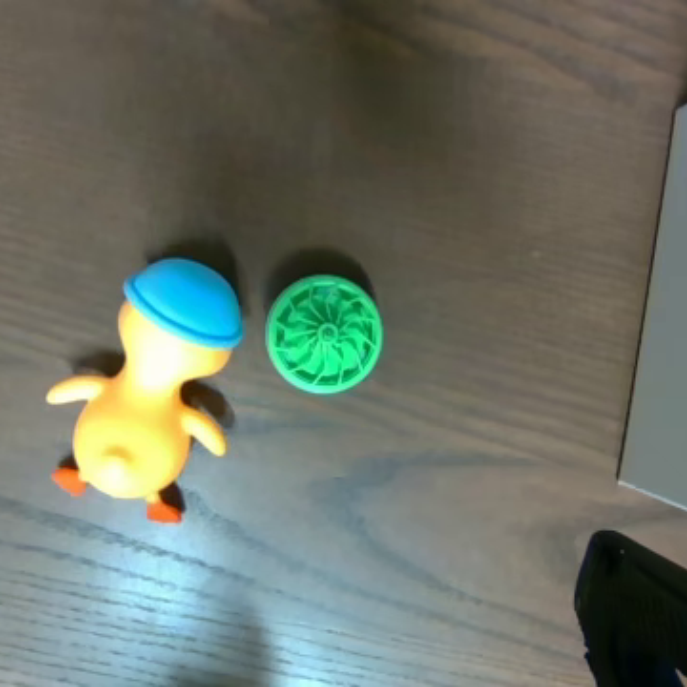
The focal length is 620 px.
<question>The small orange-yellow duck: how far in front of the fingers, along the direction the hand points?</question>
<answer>14.2 cm forward.</answer>
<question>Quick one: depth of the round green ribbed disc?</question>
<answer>Close to 27.0 cm.</answer>
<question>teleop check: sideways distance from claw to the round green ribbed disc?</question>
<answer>Roughly 2.4 cm right for the round green ribbed disc.</answer>
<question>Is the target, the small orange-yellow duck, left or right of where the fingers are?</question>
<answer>Left!</answer>
